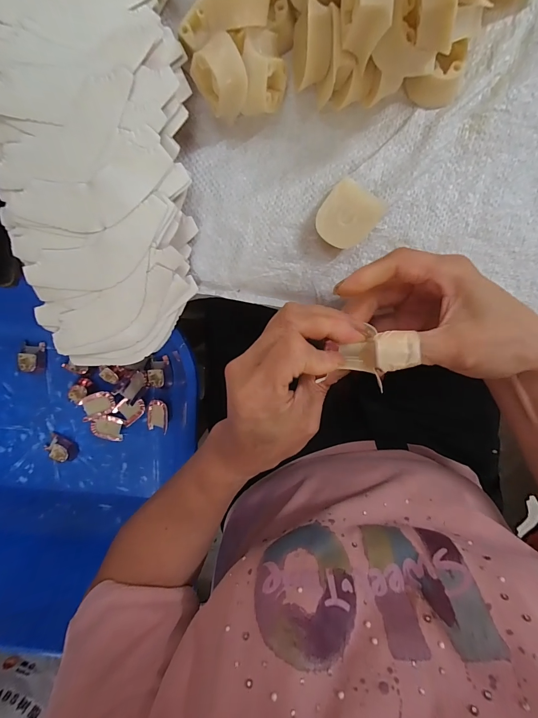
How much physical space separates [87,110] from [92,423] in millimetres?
464

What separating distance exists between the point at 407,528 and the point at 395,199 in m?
0.240

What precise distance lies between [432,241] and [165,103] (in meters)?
0.212

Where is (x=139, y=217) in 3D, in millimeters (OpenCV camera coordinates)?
(-91, -99, 233)

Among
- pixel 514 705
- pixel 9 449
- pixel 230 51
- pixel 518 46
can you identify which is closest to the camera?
pixel 514 705

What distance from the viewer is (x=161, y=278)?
25.4cm

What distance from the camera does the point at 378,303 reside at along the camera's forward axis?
0.723ft

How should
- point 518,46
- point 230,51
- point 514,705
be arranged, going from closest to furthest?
point 514,705 → point 230,51 → point 518,46

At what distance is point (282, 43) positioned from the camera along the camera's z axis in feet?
0.771

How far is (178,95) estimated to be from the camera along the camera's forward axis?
221 millimetres

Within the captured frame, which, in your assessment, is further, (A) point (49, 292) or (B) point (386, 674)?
(A) point (49, 292)

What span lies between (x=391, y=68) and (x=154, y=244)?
0.613 ft

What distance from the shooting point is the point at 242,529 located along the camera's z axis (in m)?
0.316

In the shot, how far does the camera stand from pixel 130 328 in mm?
269

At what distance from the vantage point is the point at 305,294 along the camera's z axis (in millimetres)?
268

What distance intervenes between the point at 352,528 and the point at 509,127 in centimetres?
30.9

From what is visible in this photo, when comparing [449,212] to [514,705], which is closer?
[514,705]

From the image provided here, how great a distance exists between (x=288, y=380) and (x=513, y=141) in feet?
0.814

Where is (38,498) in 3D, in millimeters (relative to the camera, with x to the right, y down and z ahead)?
(-424, 256, 611)

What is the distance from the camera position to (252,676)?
0.556ft

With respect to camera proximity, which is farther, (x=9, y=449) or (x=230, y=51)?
(x=9, y=449)

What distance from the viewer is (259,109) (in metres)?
0.228

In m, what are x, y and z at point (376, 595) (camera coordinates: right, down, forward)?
(0.065, 0.143, 0.200)
